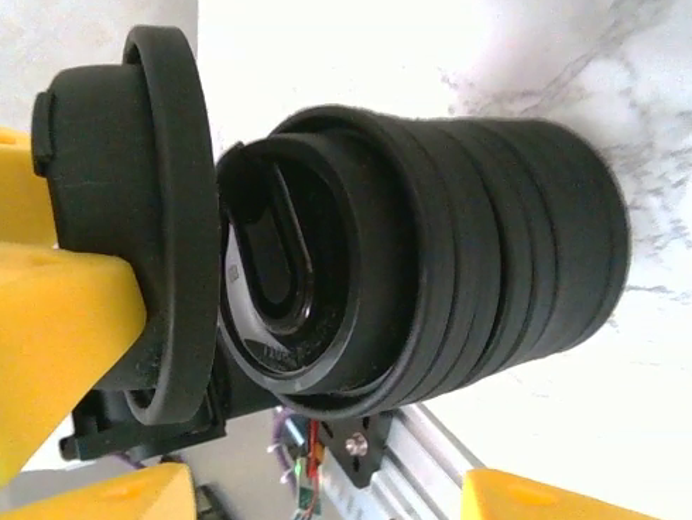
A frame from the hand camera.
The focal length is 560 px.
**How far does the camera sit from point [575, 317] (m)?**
About 0.173 m from the camera.

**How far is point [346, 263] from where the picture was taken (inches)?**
Looks like 5.3 in.

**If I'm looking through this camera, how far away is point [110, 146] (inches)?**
Somewhere near 3.8 in.

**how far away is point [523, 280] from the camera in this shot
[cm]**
Approximately 14.9 cm.

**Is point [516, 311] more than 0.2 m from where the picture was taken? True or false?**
false

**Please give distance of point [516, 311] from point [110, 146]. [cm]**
Around 10.8 cm.

